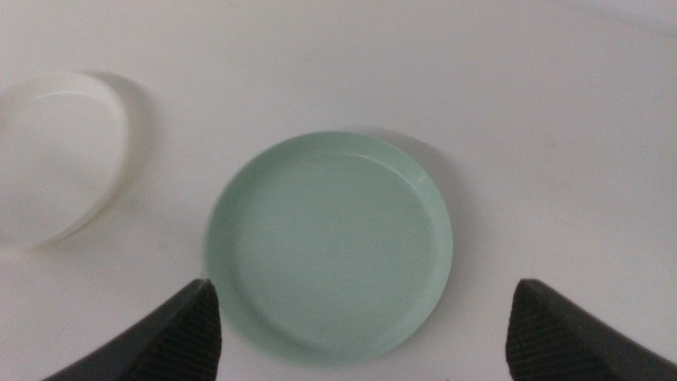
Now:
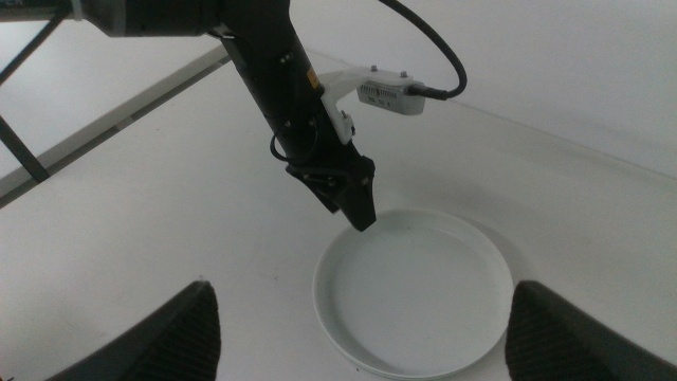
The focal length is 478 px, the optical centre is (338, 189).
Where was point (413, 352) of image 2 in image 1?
[341, 326]
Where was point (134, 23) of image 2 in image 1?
moved
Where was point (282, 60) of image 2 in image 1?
moved
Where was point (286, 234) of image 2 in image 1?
[173, 186]
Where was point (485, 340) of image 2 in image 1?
[427, 297]
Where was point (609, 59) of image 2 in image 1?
out of view
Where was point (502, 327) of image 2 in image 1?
[447, 281]
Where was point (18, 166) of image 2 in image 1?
out of view
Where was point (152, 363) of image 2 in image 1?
on the gripper
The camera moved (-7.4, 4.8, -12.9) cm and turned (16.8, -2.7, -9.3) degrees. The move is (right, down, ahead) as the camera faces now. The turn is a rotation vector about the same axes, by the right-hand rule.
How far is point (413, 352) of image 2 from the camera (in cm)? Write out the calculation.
In image 1: (341, 326)
Lens distortion: small
With the camera's turn undone = (341, 326) rotated by (-16.8, 2.7, 9.3) degrees = (328, 497)
Parallax in y = 497 − 352 = 145 px
Pixels from centre = 497 − 189 = 308 px
Depth = (focal length × move down − pixels from centre × move ahead) / parallax = (478 × 4.8 − 308 × (-12.9)) / 145 = (2294.4 − (-3973.2)) / 145 = 6267.6 / 145 = 43.2 cm
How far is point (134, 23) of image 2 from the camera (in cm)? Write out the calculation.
In image 1: it moved, so can't triangulate
Estimated depth ≈ 29.8 cm
